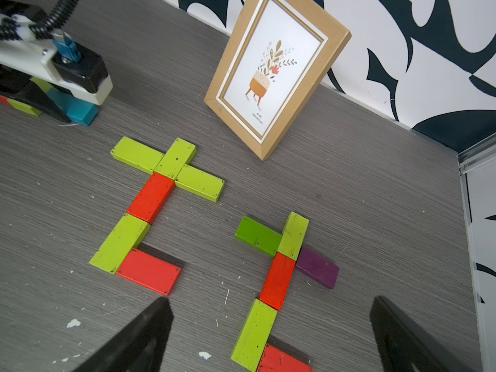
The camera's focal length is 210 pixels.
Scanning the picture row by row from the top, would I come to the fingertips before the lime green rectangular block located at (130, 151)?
No.
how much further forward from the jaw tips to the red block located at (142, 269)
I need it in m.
About 0.107 m.
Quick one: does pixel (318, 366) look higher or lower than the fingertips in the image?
Lower.
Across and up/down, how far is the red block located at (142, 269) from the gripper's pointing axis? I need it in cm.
Left 15.0 cm, then down 9.3 cm.
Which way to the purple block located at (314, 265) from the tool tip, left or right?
Right.
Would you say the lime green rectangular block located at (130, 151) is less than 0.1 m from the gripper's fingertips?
No.
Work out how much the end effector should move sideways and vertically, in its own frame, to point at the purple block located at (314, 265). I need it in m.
Right 0.050 m, then down 0.125 m.
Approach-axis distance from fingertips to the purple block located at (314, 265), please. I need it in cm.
About 14.5 cm.
